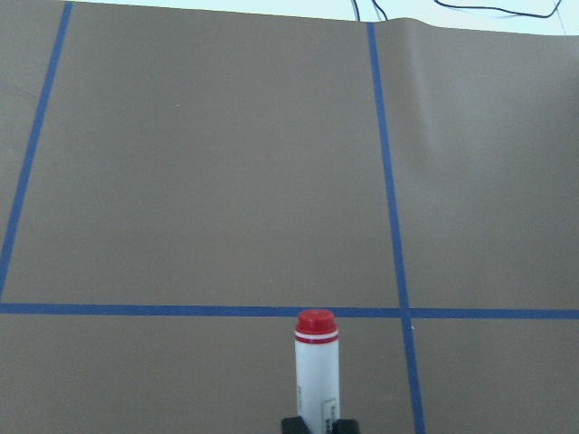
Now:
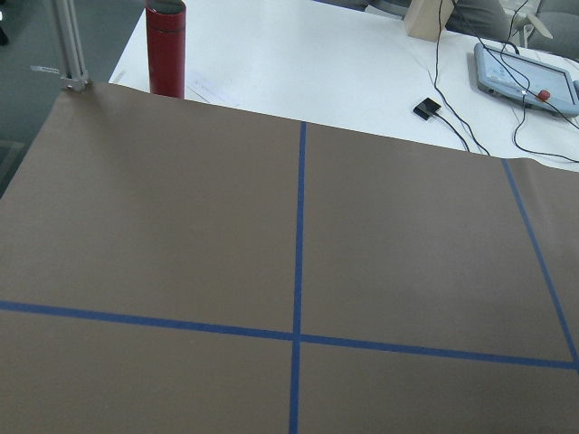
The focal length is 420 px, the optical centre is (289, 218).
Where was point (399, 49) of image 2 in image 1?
out of view
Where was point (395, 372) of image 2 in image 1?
hidden
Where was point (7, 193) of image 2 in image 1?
out of view
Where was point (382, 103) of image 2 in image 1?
hidden
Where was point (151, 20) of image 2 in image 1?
out of view
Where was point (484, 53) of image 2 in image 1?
out of view
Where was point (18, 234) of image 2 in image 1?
out of view
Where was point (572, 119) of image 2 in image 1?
out of view
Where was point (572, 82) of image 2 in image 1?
out of view
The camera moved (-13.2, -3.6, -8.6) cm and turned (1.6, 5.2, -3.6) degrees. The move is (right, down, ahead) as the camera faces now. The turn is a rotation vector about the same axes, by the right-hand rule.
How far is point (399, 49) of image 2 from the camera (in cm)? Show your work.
Match in image 1: out of view, so can't triangulate
Estimated depth ≈ 117.8 cm
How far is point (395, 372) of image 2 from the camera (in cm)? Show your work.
Match in image 1: hidden, so can't triangulate
Estimated depth ≈ 52.4 cm
